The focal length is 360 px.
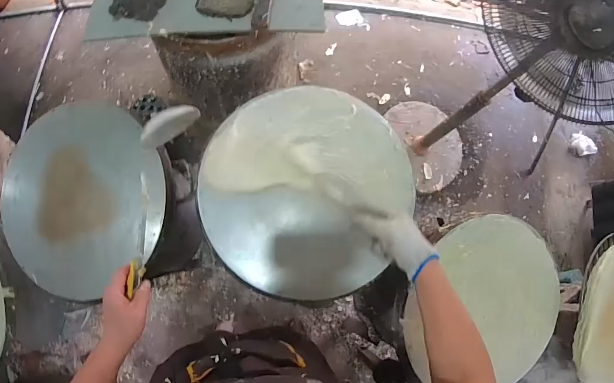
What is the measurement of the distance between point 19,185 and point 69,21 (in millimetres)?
1493

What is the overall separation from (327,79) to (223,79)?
933 millimetres

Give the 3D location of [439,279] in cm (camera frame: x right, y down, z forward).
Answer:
(19.3, 13.4, 49.6)

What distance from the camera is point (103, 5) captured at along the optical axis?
0.567 meters

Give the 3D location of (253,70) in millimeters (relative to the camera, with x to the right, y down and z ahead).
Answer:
(-116, -259, 736)

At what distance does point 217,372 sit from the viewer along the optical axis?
0.462 m

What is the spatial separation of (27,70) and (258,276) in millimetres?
1826

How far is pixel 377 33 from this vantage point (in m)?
1.674

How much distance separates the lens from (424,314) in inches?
18.83

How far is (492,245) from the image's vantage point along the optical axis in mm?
639

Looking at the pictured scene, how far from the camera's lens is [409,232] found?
0.543 metres

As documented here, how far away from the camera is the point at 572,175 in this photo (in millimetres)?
1734

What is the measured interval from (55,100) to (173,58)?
3.963 feet

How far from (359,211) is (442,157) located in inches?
44.93

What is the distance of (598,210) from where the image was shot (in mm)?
1503

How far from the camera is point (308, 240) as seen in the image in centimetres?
60.7

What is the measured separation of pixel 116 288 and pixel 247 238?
247 millimetres

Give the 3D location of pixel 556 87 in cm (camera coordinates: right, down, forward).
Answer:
(55.7, -20.9, 63.5)
